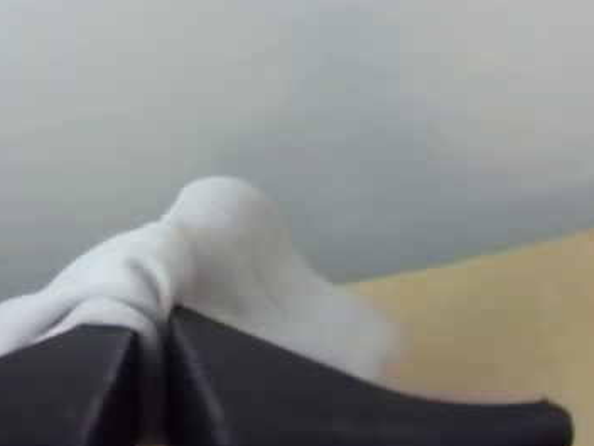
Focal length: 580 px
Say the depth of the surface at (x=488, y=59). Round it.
17 inches.

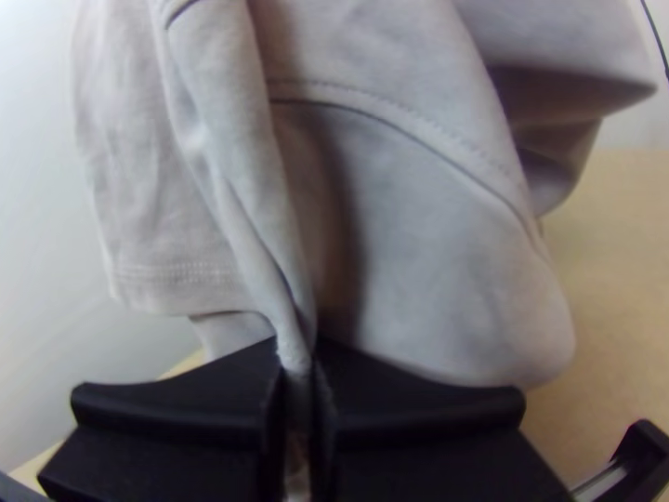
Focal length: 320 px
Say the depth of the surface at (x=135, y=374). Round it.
15 inches.

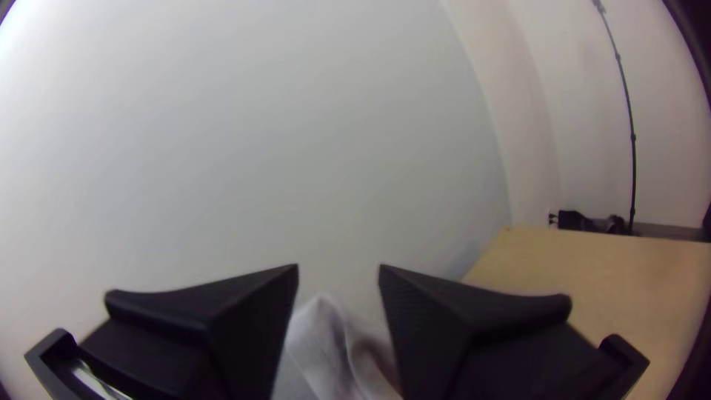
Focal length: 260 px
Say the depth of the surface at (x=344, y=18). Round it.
17 inches.

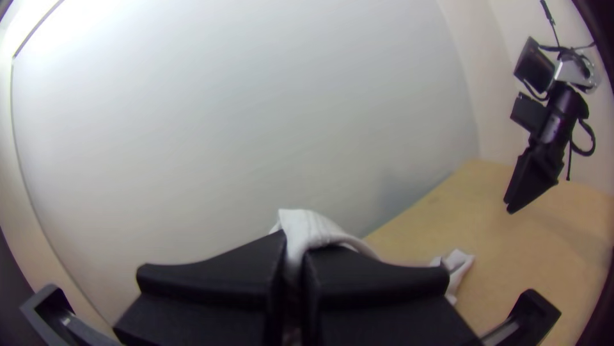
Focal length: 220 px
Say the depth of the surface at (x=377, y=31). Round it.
22 inches.

